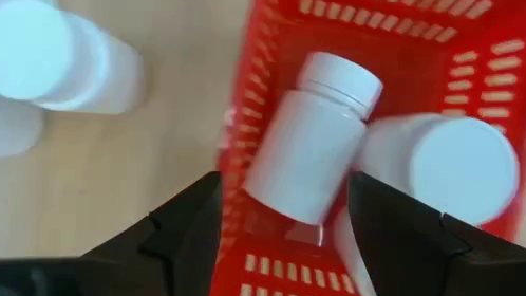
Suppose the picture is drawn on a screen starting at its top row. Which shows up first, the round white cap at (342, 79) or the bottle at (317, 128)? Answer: the round white cap
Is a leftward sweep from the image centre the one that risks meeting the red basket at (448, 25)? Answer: no
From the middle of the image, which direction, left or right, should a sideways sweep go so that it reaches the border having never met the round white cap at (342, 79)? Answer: left
